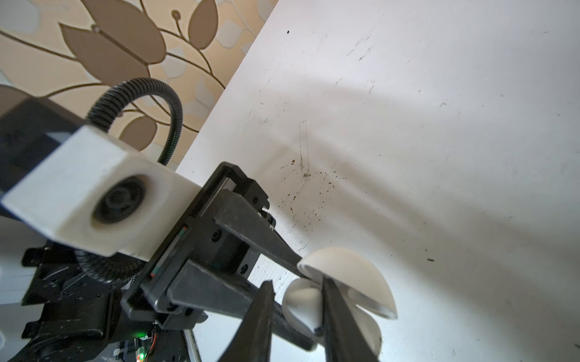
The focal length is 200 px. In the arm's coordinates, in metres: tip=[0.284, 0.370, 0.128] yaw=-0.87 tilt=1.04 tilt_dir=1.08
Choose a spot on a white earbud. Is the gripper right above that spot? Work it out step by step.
White earbud: pixel (302, 305)
Spot straight below the gripper: (365, 287)
Error right in the picture ≈ 0.005 m, after correcting for the viewing angle (in raw pixels, the point is left of the landing spot)
Error up in the picture ≈ -0.005 m
Picture right, in the arm's axes = (cos(yaw), sin(yaw)) = (cos(-0.87), sin(-0.87)) = (0.645, -0.764)
Picture up, in the arm's axes = (-sin(yaw), cos(yaw)) = (0.764, 0.645)
Move = error right × picture right + error up × picture up = 0.005 × (0.645, -0.764) + (-0.005) × (0.764, 0.645) = (-0.001, -0.007) m
Target = tip + move = (0.284, 0.370) + (-0.001, -0.007) = (0.283, 0.363) m
Length of the move = √((-0.001)² + (-0.007)²) = 0.007 m
Lined up (within 0.02 m)? 0.007 < 0.02, so yes
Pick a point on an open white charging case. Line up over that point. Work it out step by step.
Open white charging case: pixel (351, 281)
Spot straight below the gripper: (365, 287)
Error right in the picture ≈ 0.025 m, after correcting for the viewing angle (in raw pixels, the point is left of the landing spot)
Error up in the picture ≈ 0.004 m
Picture right, in the arm's axes = (cos(yaw), sin(yaw)) = (cos(-0.87), sin(-0.87)) = (0.645, -0.764)
Picture up, in the arm's axes = (-sin(yaw), cos(yaw)) = (0.764, 0.645)
Move = error right × picture right + error up × picture up = 0.025 × (0.645, -0.764) + 0.004 × (0.764, 0.645) = (0.019, -0.017) m
Target = tip + move = (0.284, 0.370) + (0.019, -0.017) = (0.303, 0.353) m
Length of the move = √(0.019² + (-0.017)²) = 0.025 m
Lined up before the move (within 0.02 m)? 0.025 ≥ 0.02, so no
